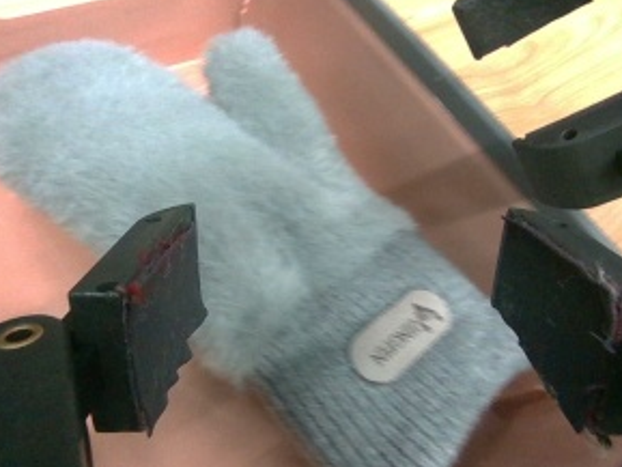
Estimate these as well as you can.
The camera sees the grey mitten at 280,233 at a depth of 5.8 in.
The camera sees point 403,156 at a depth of 8.2 in.
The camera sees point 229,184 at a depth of 5.7 in.
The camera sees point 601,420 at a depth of 2.9 in.
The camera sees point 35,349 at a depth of 2.4 in.
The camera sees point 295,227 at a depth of 5.9 in.
